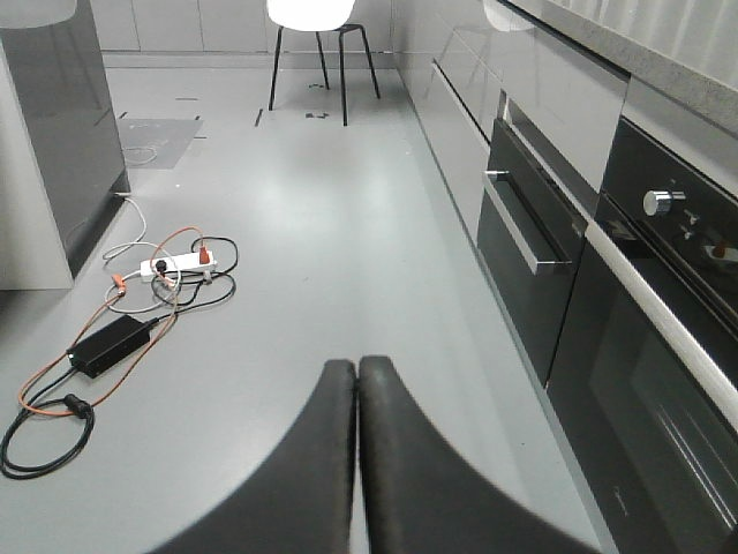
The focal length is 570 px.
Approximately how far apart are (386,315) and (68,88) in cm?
114.7

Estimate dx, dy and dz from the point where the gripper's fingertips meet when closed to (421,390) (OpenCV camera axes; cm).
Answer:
(15.8, 29.9, 124.1)

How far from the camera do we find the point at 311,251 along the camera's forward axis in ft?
6.195

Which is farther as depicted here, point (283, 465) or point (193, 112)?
point (193, 112)

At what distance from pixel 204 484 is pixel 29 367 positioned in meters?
0.594

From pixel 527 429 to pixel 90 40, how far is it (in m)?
1.740

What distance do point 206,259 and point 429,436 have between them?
1742 mm

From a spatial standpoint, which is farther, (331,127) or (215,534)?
(331,127)

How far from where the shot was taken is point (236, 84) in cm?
345.2

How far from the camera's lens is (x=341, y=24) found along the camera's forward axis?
108.05 inches

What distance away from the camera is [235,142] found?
2.688m

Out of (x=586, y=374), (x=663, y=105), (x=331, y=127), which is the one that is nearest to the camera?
(x=663, y=105)

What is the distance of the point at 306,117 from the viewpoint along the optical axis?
2989mm

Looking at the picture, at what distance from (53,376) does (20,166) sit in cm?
54.8

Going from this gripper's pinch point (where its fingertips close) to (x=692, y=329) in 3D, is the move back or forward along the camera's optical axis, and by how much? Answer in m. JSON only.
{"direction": "forward", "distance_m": 0.542}

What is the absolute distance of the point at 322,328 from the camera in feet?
5.088

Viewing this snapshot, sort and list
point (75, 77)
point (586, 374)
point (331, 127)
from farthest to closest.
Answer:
point (331, 127)
point (75, 77)
point (586, 374)

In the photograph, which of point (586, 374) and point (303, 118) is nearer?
point (586, 374)

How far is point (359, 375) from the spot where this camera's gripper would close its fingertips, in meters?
0.015

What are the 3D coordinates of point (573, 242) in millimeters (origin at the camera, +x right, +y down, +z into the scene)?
(395, -18, 1034)

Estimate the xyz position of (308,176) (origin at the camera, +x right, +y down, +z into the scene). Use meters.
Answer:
(-0.195, -0.321, 2.384)

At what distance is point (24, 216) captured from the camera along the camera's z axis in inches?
61.42

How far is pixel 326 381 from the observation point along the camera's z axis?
104 millimetres

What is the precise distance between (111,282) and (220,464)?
30.80 inches

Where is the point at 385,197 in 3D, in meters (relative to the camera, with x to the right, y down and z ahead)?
(0.120, -0.214, 2.226)

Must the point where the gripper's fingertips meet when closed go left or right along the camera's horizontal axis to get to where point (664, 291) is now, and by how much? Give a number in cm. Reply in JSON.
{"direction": "right", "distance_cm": 39.1}

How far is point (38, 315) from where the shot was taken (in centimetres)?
157.9
